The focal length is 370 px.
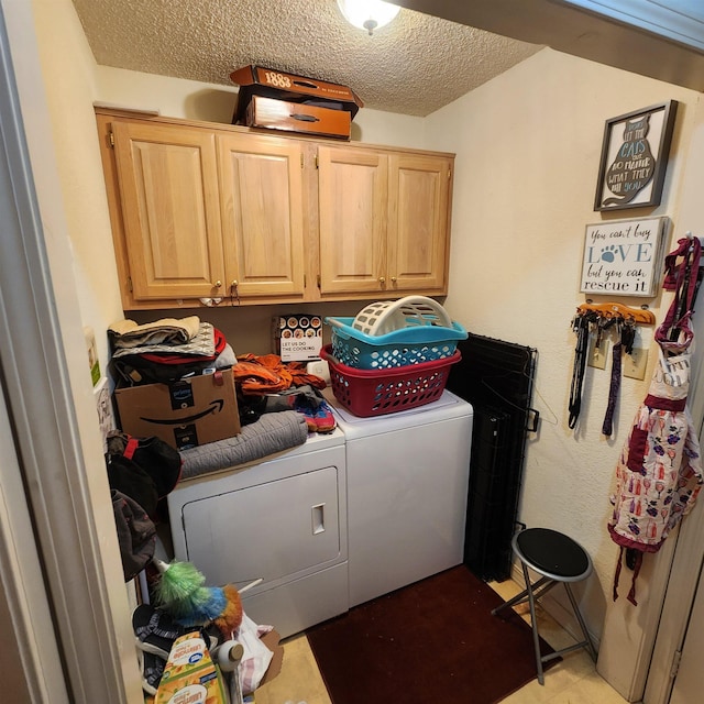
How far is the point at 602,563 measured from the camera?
4.87ft

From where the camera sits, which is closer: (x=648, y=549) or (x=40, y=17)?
(x=40, y=17)

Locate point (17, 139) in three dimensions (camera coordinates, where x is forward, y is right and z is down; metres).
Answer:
(0.41, -0.37, -0.24)

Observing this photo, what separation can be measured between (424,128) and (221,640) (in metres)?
2.58

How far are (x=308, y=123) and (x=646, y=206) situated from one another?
4.47ft

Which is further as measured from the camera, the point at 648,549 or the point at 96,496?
the point at 648,549

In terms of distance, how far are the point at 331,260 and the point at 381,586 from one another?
1.61m

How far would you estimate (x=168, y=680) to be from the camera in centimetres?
81

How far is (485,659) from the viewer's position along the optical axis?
151 centimetres

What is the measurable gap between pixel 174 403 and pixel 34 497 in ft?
2.63

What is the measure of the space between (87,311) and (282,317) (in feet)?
3.37

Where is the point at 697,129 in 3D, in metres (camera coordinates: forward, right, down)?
(1.04, 0.97, -0.63)

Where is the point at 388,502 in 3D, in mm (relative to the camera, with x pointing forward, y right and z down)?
(1665, 166, 676)

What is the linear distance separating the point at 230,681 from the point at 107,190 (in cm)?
170

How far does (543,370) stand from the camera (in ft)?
5.41

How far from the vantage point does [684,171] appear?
1090 mm

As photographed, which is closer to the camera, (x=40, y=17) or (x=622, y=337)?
(x=40, y=17)

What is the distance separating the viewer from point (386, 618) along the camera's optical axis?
5.57ft

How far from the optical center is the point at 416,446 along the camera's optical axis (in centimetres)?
167

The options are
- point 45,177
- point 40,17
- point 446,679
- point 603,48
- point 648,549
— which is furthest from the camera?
point 446,679

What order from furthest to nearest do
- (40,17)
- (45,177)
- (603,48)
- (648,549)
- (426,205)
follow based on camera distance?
1. (426,205)
2. (648,549)
3. (40,17)
4. (603,48)
5. (45,177)

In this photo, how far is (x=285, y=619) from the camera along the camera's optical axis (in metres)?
1.56

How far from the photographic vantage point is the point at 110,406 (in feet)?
3.91
